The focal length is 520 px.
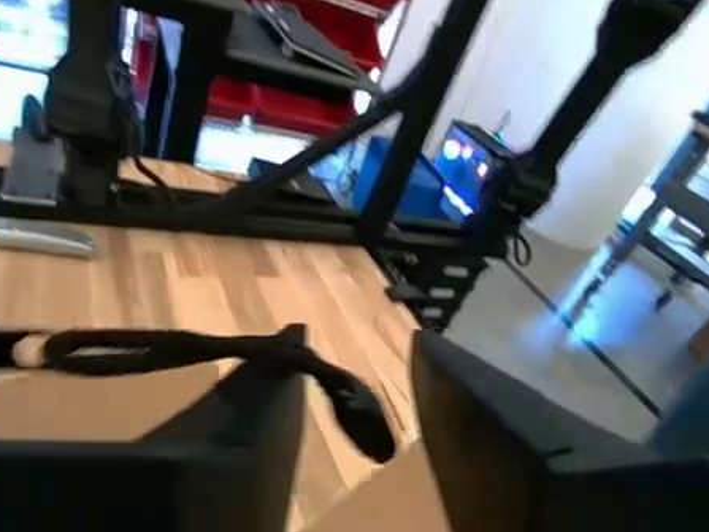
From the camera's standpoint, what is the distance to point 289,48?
102.0cm

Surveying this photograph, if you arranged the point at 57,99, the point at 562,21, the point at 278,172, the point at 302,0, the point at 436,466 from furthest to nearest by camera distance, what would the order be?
the point at 562,21 > the point at 302,0 > the point at 278,172 > the point at 57,99 > the point at 436,466

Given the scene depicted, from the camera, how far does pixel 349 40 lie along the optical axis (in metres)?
2.280

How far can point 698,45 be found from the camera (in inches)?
109.36

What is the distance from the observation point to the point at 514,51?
2814mm

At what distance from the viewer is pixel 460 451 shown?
0.268ft

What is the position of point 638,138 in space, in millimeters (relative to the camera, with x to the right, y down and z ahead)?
(1599, -721, 3030)

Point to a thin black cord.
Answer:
[197,354]

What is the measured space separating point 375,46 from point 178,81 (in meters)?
1.625

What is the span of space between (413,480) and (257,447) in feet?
0.719

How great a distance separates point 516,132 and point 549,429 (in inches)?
126.66

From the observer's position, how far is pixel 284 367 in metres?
0.084

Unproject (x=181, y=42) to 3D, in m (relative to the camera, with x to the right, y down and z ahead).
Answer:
(-0.302, -0.389, 0.865)

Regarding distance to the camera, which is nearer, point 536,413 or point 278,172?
point 536,413

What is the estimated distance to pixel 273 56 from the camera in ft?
3.232

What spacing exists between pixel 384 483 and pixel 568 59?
3109 millimetres

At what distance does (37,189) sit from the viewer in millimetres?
505

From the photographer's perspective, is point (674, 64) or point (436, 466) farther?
point (674, 64)
